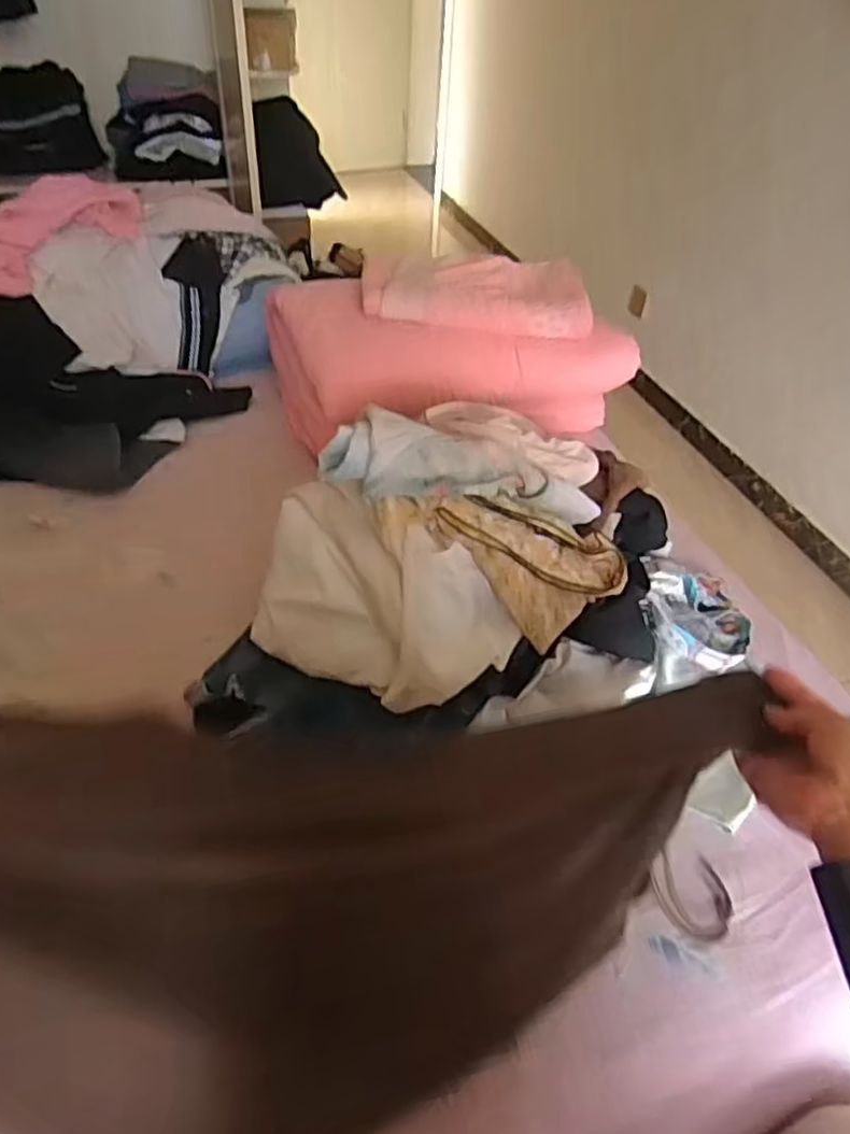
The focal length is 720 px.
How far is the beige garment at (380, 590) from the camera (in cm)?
75.4
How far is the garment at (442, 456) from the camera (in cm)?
74.9
